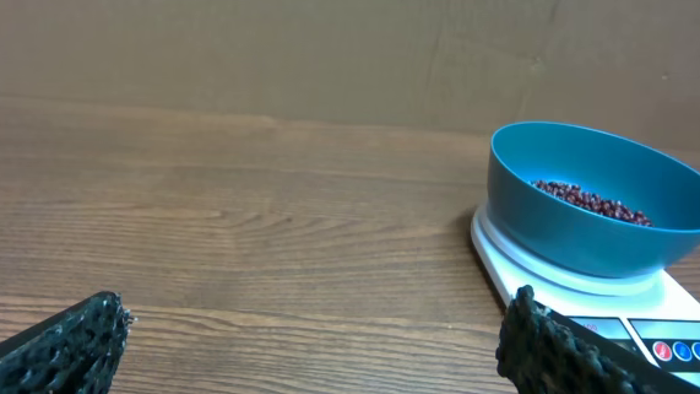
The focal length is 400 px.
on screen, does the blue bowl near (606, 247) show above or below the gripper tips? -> above
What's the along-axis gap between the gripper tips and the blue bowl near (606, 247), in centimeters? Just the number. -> 15.0
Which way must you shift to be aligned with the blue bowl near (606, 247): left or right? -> right
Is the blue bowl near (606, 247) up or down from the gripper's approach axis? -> down
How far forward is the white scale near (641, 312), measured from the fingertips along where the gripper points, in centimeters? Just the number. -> 15.1
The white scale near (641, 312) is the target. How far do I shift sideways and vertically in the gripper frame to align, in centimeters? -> 24.2 to the right and 15.2 down
